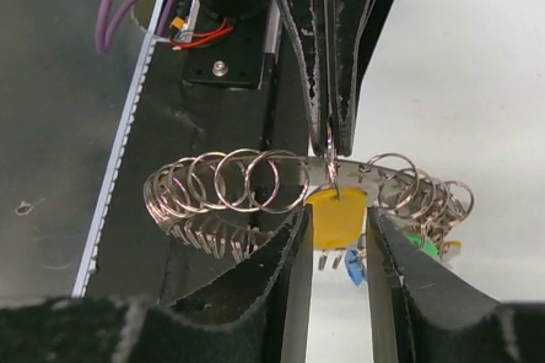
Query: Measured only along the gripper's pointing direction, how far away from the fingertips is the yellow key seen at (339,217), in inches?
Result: 0.6 in
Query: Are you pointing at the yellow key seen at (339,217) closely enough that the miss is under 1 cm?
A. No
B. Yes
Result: A
